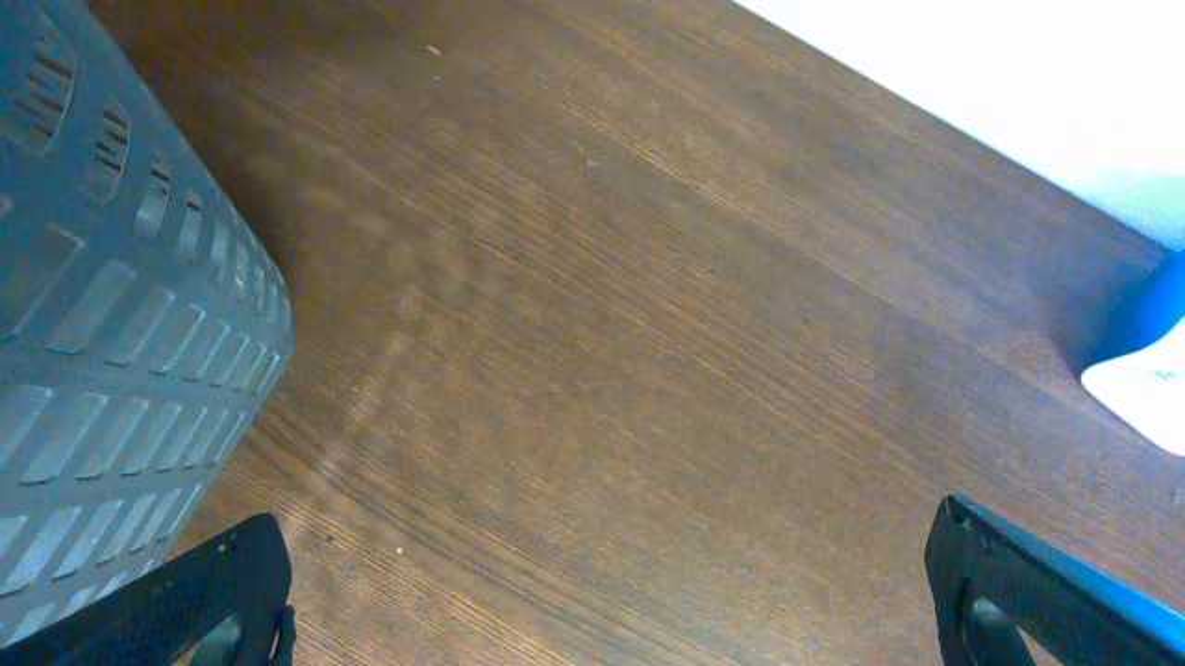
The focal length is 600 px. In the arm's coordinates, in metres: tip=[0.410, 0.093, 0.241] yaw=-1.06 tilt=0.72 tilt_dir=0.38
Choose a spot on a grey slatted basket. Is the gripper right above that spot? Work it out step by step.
Grey slatted basket: at (145, 311)
Spot straight below the gripper: (539, 505)
Gap right in the image ≈ -0.126 m
Gap up in the image ≈ 0.059 m
Image right, in the arm's axes = (cos(yaw), sin(yaw)) = (cos(-1.06), sin(-1.06)) = (0.489, -0.872)
Image up, in the arm's axes = (-sin(yaw), cos(yaw)) = (0.872, 0.489)
Move = gap right × image right + gap up × image up = -0.126 × (0.489, -0.872) + 0.059 × (0.872, 0.489) = (-0.010, 0.139) m
Target = tip + move = (0.410, 0.093) + (-0.010, 0.139) = (0.400, 0.232) m
Distance to move = √((-0.010)² + 0.139²) = 0.139 m
Lined up (within 0.02 m)? 0.139 ≥ 0.02, so no
